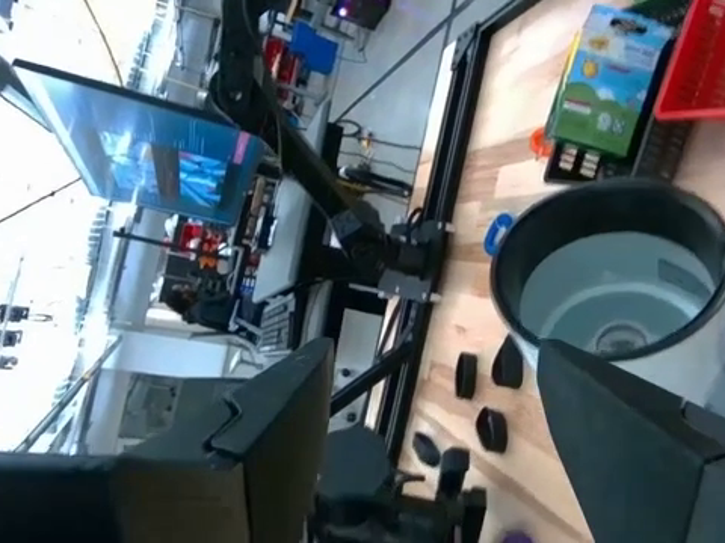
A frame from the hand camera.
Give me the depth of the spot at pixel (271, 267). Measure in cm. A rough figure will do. That's 141 centimeters.
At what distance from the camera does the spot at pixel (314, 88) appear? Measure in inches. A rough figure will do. It's 220 inches away.
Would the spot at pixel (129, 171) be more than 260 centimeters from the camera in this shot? No
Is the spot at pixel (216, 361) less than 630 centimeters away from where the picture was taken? Yes
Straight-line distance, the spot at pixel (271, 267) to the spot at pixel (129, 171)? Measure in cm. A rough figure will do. Roughly 43 centimeters.
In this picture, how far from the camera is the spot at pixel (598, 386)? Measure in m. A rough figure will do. I'd estimate 0.08 meters.
